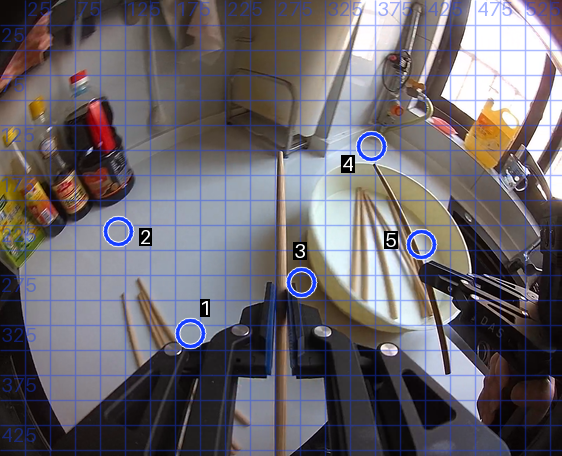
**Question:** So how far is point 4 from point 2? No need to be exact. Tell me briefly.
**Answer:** Approximately 66 centimetres.

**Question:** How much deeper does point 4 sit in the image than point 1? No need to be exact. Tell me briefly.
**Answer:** About 33 centimetres further away.

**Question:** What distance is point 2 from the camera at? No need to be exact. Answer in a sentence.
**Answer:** I'd estimate 29 centimetres.

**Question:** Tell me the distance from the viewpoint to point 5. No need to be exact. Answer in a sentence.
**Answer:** That's 33 centimetres.

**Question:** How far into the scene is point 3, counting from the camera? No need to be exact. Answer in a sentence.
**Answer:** The depth is 29 centimetres.

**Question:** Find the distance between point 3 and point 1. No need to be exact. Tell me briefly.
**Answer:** ~16 centimetres

